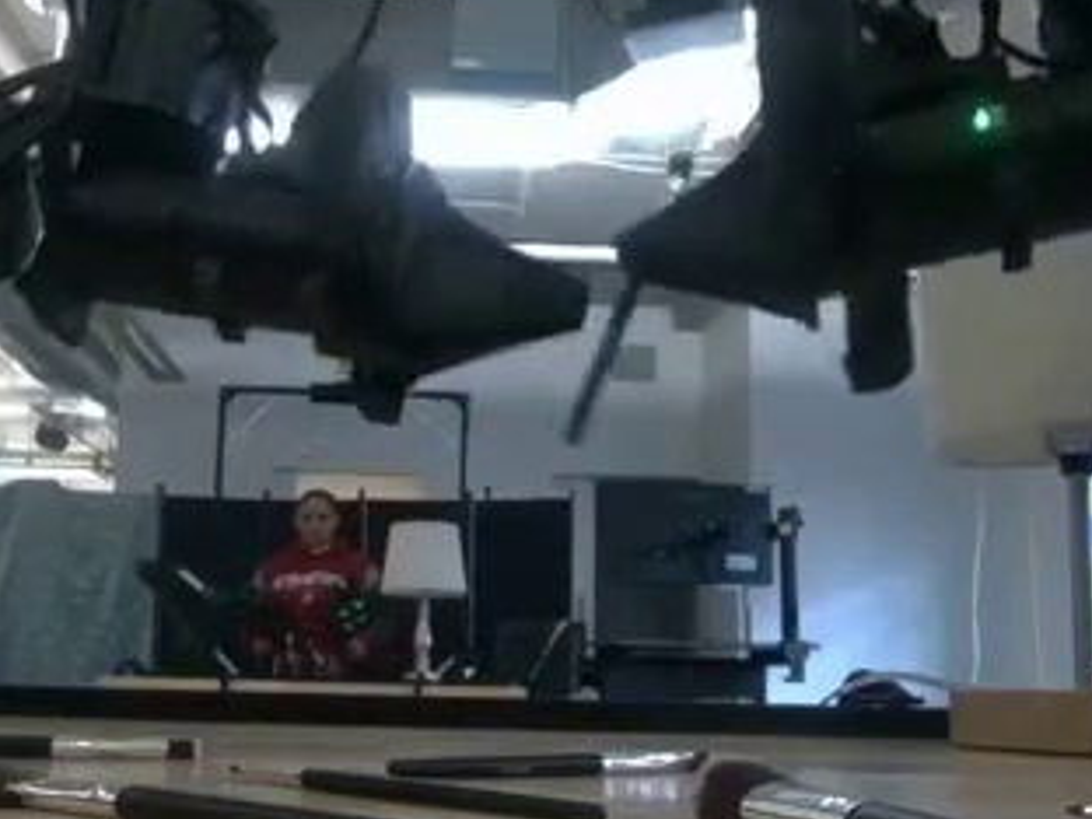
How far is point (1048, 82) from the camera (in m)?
0.375
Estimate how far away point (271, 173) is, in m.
0.439
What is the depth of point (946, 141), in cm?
38.3
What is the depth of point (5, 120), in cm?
41.6
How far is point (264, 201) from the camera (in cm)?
43.1
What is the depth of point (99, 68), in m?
0.453
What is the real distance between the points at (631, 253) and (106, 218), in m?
0.202
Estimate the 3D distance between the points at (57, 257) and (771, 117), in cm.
26.6
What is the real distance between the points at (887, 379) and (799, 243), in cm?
7.7
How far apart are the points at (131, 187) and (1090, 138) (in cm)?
33.3
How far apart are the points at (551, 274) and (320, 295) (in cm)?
8.7
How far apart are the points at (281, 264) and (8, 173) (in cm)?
10.8
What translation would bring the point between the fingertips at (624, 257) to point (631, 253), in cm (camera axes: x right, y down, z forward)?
0.1, 0.2, -1.3
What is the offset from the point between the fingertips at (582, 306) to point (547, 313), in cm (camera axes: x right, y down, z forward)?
-1.4, 0.5, -0.9
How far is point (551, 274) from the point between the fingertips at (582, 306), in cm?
2.0
